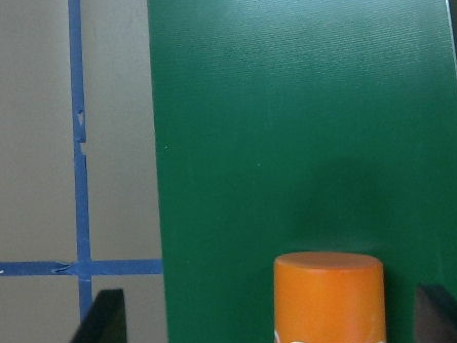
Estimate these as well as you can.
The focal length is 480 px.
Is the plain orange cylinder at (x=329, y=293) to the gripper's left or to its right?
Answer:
Right.
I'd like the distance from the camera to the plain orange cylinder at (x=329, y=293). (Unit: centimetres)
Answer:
Approx. 19.4 centimetres.
